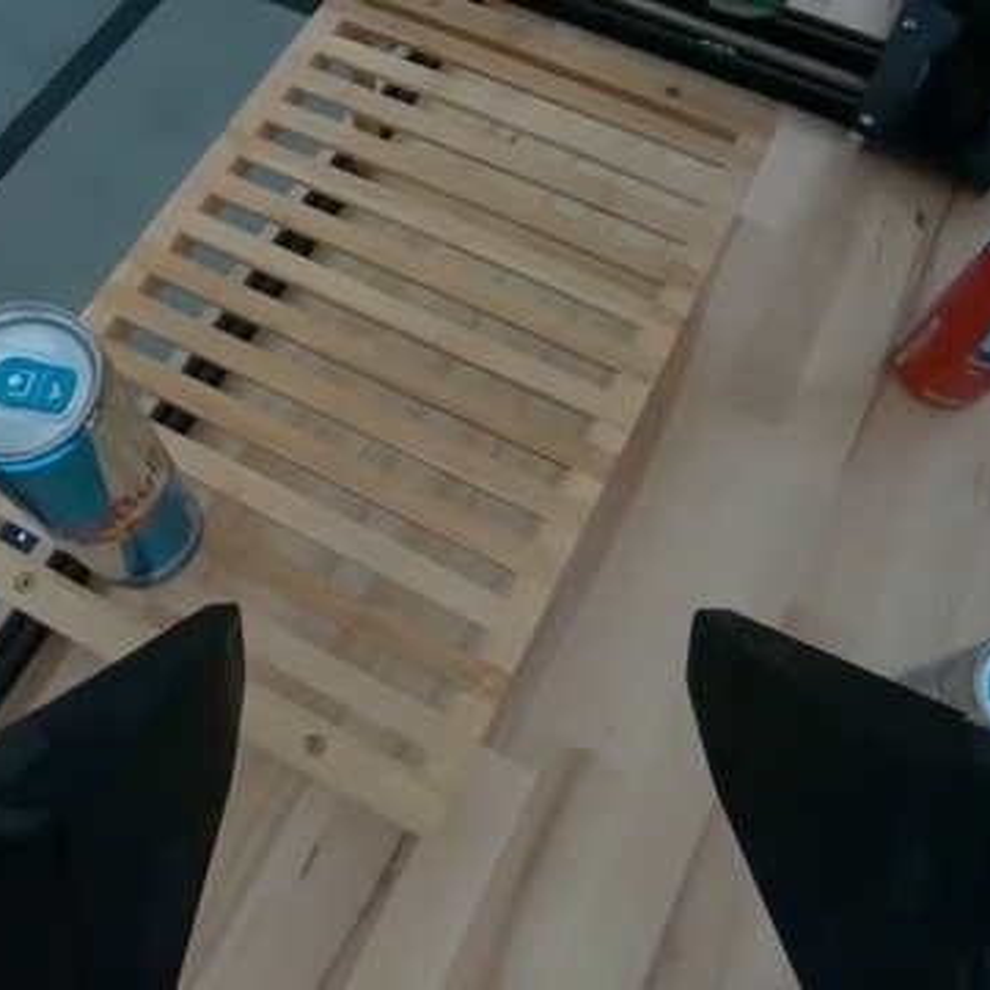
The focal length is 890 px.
how far r the fingers from the slim can at pixel <31, 413>
A) 9.5cm
B) 4.8cm
C) 18.8cm
D) 2.4cm
-> C)
